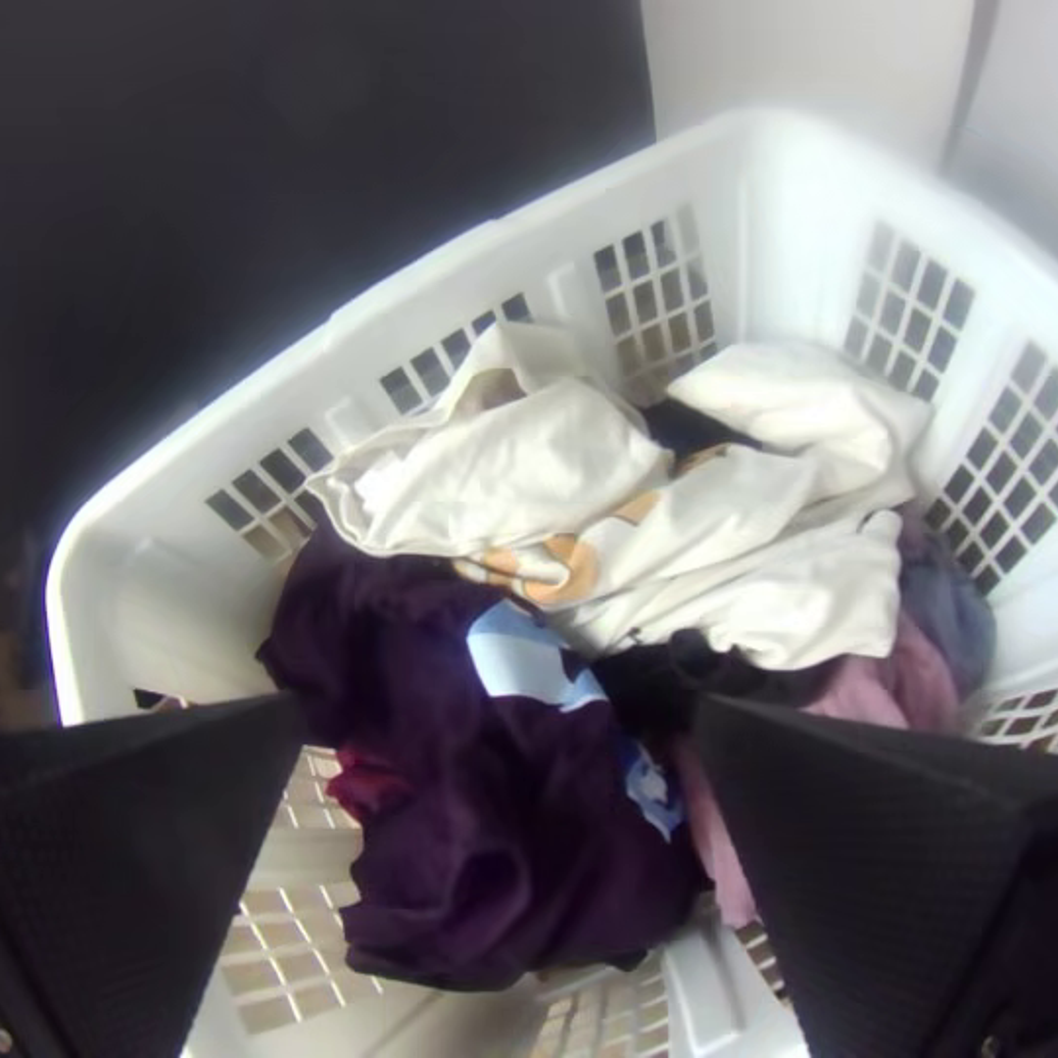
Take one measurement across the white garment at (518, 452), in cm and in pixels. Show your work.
Actual size ≈ 15.8 cm
Edge pixels: (398, 553), (599, 384)
Size in the image = √((599 - 398)² + (553 - 384)²) = 263 px
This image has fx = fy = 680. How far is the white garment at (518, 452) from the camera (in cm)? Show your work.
Depth = focal length · actual size / size in the image = 680 · 15.8 / 263 = 40.9 cm
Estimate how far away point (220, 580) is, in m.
0.415
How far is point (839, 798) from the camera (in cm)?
6.7
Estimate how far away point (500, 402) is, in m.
0.389
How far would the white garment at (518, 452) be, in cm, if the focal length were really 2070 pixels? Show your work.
Depth = focal length · actual size / size in the image = 2070 · 15.8 / 263 = 124.4 cm
